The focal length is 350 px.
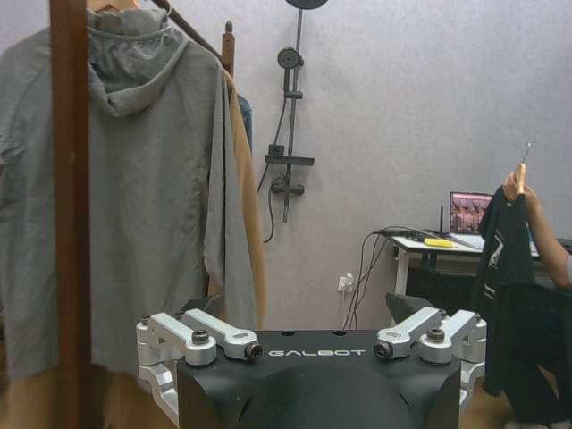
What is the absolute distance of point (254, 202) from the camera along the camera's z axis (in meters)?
0.740

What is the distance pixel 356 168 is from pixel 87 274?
167.7cm

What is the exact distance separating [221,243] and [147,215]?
0.147 metres

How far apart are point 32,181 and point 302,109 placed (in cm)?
160.1

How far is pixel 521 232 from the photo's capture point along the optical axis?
115.0cm

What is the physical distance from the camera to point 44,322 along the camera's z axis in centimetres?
64.5

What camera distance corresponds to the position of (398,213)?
2.085 metres

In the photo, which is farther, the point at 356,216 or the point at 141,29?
the point at 356,216

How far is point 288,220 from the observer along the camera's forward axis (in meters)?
2.100

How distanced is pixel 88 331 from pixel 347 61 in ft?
6.181

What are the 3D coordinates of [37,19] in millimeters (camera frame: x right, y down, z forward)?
(-1441, -1158, 2016)

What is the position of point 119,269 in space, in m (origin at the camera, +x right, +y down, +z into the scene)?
(-0.315, 0.094, 0.657)

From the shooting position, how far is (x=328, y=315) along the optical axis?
216.5cm

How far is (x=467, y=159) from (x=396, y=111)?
1.663 ft

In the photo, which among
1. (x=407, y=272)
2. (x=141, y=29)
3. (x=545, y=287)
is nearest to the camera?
(x=141, y=29)

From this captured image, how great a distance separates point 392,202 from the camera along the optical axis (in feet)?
6.820

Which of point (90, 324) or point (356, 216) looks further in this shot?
point (356, 216)

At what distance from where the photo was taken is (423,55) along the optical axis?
1979mm

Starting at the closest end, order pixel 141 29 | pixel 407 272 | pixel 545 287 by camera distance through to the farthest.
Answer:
pixel 141 29, pixel 545 287, pixel 407 272

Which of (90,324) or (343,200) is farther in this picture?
(343,200)

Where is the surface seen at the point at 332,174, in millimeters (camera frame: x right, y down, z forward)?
(266, -263, 2065)

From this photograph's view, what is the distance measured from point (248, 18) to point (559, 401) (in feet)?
7.565

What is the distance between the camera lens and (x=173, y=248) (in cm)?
65.3
